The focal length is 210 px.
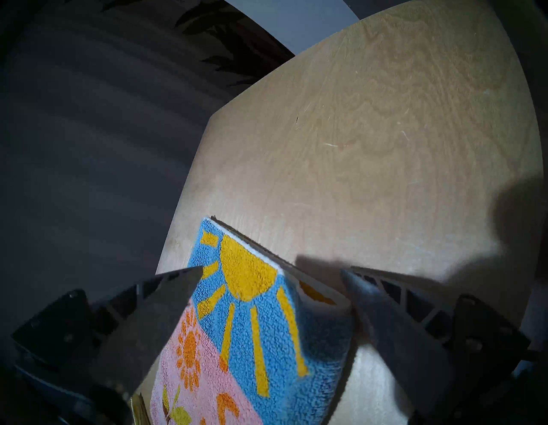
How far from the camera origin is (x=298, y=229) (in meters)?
0.169

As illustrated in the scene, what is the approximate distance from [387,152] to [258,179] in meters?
0.146

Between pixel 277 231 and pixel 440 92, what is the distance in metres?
0.159

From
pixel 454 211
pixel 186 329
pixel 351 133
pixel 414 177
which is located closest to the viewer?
pixel 454 211

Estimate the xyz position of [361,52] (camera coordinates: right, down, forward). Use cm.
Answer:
(8.4, -14.9, 17.2)

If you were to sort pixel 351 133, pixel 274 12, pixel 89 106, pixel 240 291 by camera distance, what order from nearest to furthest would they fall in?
pixel 351 133 < pixel 240 291 < pixel 274 12 < pixel 89 106

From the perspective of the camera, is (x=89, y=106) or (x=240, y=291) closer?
(x=240, y=291)

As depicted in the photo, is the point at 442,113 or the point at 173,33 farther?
the point at 173,33

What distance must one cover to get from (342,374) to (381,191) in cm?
11.1

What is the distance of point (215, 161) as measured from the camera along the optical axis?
15.38 inches

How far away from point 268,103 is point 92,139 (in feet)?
2.924

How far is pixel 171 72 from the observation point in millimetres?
877

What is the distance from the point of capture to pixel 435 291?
0.086 metres

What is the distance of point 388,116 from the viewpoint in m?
0.133

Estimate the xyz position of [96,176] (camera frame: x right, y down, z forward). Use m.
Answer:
(-0.742, -0.146, 0.788)

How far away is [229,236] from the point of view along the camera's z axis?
234 mm

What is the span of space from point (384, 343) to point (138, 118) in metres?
1.097

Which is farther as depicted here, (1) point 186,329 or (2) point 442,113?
(1) point 186,329

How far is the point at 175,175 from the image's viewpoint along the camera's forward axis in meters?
0.973

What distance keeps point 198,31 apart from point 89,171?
0.724m

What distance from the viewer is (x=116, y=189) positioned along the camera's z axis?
2.762ft

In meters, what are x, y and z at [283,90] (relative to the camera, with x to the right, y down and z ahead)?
(0.017, -0.159, 0.264)

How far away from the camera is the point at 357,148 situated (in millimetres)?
147
